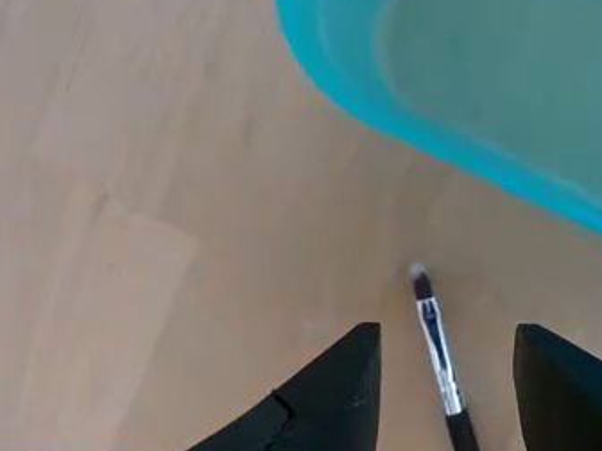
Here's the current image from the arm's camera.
Find the distance between the point at (x=289, y=56) and the camera.
[A] 0.079 m [B] 0.141 m
Answer:
B
What's the range from the camera to the point at (x=88, y=181)?
[A] 0.027 m [B] 0.153 m [C] 0.049 m [D] 0.086 m
Answer:
B
Depth of the point at (x=77, y=187) from the viewer?
[A] 0.423 m [B] 0.255 m [C] 0.703 m [D] 0.153 m
Answer:
D
Roughly how far is the point at (x=185, y=49) from the point at (x=77, y=187) in the actual scene?
[A] 0.141 m [B] 0.043 m [C] 0.078 m [D] 0.255 m
Answer:
B
i need the depth for the point at (x=334, y=119)
[A] 0.040 m [B] 0.142 m [C] 0.265 m [D] 0.076 m
Answer:
B
Is the point at (x=11, y=17) more distant from the camera than 0.12 m?
[A] No [B] Yes
Answer:
B
